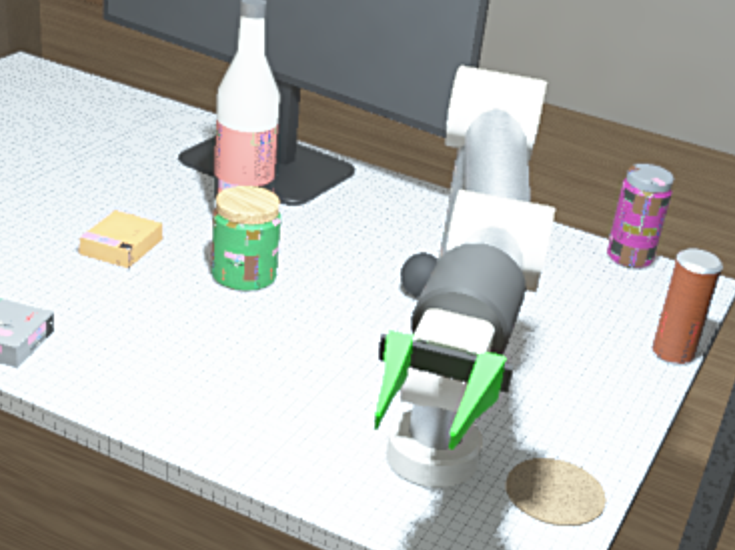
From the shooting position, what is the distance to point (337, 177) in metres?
1.713

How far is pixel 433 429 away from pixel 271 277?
15.04 inches

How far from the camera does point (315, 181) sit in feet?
5.555

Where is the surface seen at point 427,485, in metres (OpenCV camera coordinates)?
(0.059, 0.206, 1.141)

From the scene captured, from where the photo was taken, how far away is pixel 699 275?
1.322 meters

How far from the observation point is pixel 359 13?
155.0 cm

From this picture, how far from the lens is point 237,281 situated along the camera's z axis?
1.416m

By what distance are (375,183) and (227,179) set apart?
295mm

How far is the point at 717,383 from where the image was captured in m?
2.709

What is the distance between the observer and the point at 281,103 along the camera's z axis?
168.7cm

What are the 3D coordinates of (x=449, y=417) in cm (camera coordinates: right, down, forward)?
(7.9, 13.7, 112.4)

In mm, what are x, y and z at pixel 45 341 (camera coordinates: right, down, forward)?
(-351, 73, 1294)

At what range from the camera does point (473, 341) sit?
0.824 m

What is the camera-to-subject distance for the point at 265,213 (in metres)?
1.384
